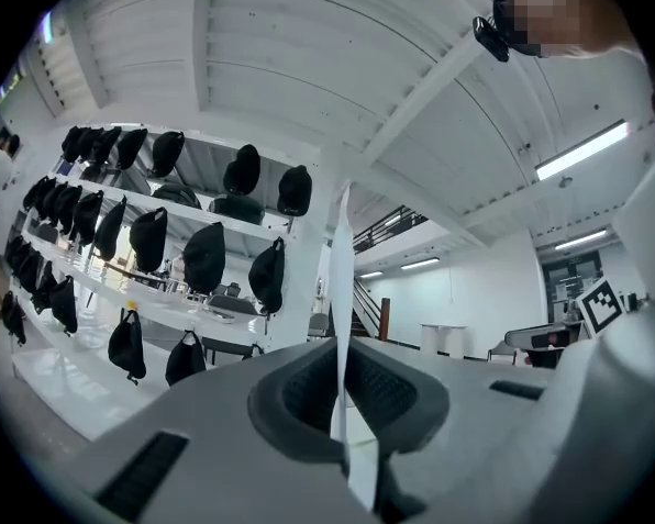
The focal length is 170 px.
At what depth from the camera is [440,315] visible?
3.306m

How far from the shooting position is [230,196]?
0.777 metres

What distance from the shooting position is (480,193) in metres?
1.658

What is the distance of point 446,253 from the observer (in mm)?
3533

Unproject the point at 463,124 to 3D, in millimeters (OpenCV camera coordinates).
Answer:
(1248, -1292, 968)

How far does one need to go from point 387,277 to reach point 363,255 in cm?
112.5

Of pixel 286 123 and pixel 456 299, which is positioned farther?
pixel 456 299

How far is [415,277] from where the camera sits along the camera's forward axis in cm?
422.3

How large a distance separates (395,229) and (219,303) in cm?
421.1

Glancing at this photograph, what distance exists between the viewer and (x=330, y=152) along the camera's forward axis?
1.455 metres

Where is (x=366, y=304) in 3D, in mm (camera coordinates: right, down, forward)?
(1060, 1184, 4379)

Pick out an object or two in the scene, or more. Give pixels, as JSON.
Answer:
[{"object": "paper", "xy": [342, 299]}]

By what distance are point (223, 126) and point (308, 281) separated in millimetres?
1686

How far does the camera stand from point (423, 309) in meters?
3.749

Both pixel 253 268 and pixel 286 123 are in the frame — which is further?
pixel 286 123

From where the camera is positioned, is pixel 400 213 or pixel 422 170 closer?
pixel 422 170

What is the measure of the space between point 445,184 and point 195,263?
2.549 metres

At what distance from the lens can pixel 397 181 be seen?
1750 mm
